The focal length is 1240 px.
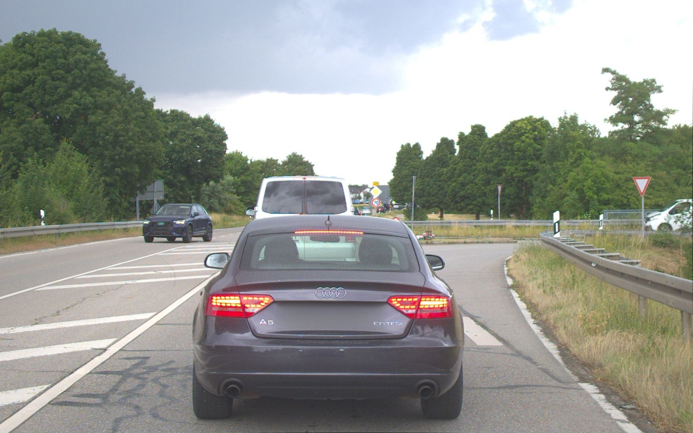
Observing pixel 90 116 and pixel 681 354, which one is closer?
pixel 681 354

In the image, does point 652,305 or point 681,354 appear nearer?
point 681,354

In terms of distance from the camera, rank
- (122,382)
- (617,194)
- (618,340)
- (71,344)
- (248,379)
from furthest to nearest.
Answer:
(617,194) > (71,344) > (618,340) > (122,382) > (248,379)

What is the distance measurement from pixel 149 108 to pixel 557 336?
6194 cm

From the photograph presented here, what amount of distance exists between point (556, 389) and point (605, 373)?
78 cm

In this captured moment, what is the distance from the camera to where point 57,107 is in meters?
73.2

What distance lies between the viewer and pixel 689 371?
9619 millimetres

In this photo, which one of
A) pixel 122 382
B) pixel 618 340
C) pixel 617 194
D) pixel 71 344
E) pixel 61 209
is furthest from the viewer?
pixel 617 194

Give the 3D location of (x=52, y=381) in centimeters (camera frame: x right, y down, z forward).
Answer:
(-242, 140, 1027)

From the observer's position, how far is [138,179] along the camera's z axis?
247 feet

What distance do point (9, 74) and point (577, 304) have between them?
65.3m

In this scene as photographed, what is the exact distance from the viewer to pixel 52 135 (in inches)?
2793

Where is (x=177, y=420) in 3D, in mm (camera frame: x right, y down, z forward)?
(-1163, 1437, 8597)

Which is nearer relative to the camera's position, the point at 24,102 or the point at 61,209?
the point at 61,209

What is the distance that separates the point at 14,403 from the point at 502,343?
595 cm

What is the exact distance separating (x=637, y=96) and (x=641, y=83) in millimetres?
863

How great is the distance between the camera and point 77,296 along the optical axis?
63.4ft

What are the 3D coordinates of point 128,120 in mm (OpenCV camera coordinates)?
(-12622, -5316, 72351)

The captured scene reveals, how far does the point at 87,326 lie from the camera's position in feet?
48.8

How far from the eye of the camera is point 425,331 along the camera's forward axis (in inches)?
296

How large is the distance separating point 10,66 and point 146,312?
2445 inches

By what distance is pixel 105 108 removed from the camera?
2866 inches

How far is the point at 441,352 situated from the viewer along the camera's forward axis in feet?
24.5
